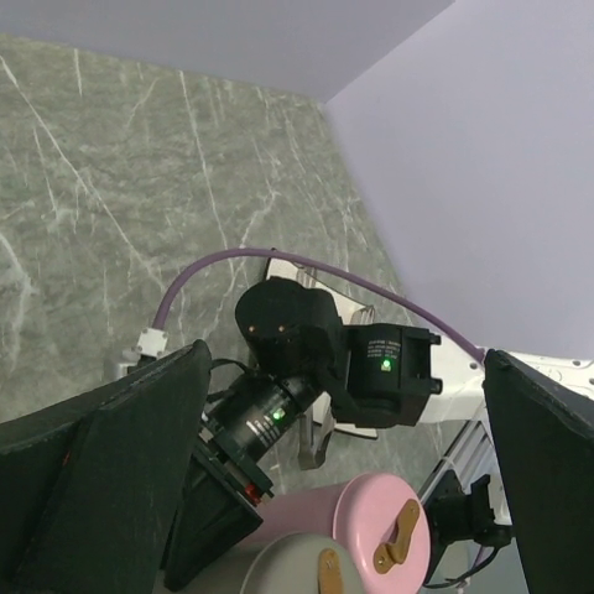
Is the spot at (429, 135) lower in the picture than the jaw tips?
no

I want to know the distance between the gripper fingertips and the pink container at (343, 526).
roughly 11.6 inches

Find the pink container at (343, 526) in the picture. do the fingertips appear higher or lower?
higher

